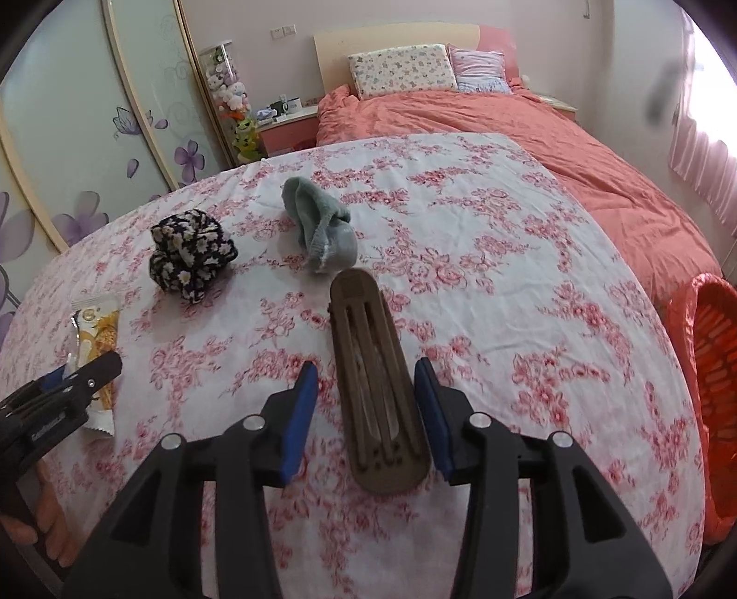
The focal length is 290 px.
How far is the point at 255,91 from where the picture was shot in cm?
160.0

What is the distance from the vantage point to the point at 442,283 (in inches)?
6.41

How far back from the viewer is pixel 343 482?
0.336 ft

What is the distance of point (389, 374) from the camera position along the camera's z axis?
0.117 meters

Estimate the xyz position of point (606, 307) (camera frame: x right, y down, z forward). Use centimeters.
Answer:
(15.1, 0.5, 13.4)

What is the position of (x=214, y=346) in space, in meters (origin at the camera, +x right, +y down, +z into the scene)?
(-0.094, 0.028, 0.155)

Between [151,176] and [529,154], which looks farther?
[151,176]

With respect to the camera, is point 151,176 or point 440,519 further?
point 151,176

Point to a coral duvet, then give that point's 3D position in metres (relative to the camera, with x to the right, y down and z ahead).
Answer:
(532, 132), at (0.755, -0.772, 0.988)

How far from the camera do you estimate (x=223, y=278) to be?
19.2 cm

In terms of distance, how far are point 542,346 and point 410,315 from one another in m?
0.074

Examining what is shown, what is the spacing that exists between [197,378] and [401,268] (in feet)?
0.465

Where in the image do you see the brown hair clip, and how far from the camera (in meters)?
[376, 392], 0.113 meters

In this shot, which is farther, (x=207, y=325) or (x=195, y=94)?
(x=195, y=94)

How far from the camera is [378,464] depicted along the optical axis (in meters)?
0.097

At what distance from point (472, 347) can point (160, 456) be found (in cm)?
13.8

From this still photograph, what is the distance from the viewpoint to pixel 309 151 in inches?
12.73

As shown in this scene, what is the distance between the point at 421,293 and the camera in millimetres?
160
